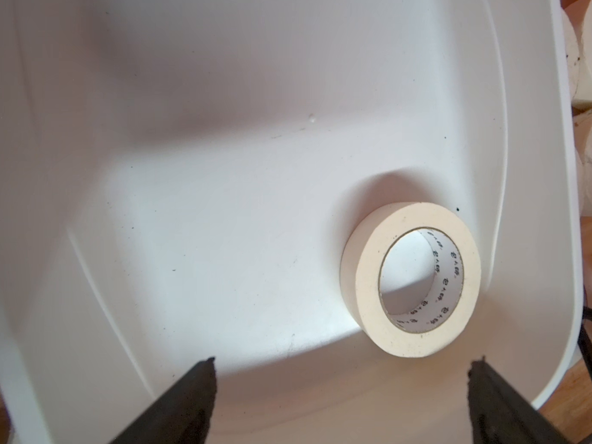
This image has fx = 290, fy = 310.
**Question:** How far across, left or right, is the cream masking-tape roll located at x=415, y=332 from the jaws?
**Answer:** It's 6.2 cm right.

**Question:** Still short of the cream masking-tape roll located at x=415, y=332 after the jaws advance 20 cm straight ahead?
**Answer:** No.

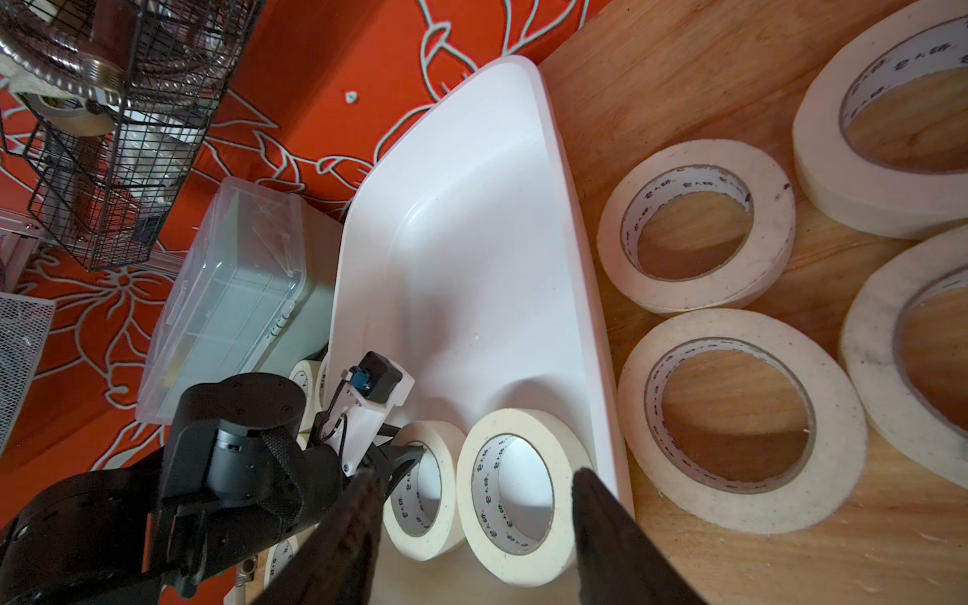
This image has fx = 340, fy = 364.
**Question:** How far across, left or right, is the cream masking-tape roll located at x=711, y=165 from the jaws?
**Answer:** It's 16.1 cm right.

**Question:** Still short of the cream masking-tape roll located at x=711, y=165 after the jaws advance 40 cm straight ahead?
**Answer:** No.

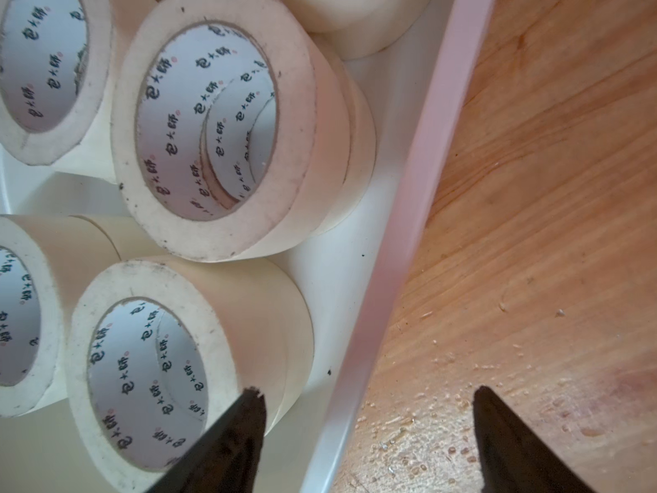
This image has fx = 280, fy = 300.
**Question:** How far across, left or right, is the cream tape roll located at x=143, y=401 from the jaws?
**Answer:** It's 12.2 cm left.

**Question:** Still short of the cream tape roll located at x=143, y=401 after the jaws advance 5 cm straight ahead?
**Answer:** No.

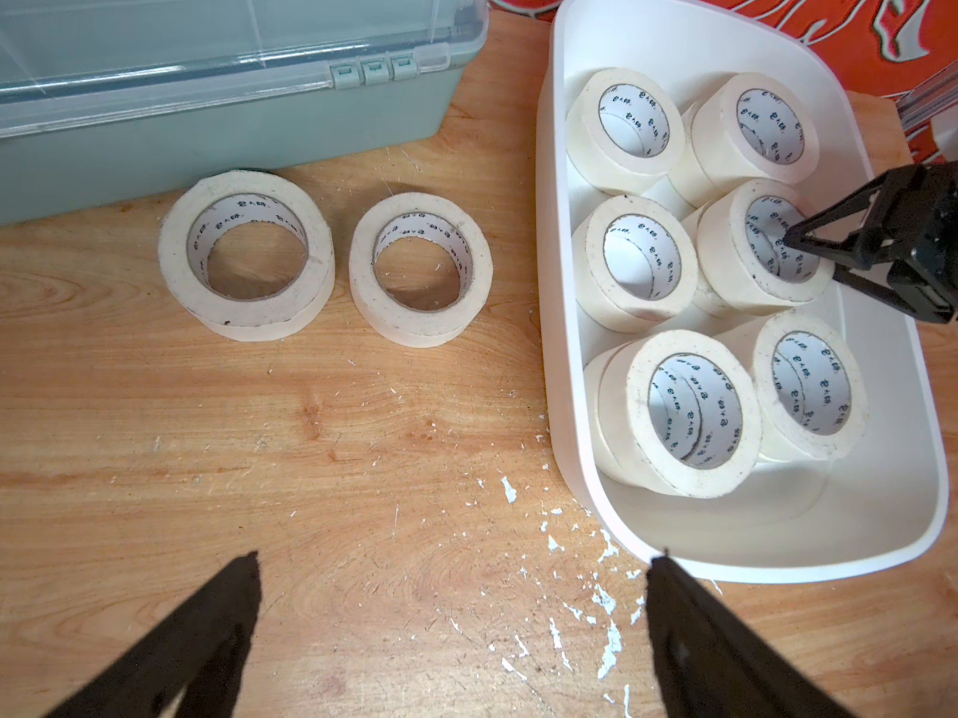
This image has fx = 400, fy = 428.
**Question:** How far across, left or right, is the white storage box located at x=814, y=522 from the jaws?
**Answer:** It's 31.5 cm right.

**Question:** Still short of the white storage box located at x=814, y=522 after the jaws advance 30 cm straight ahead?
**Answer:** No.

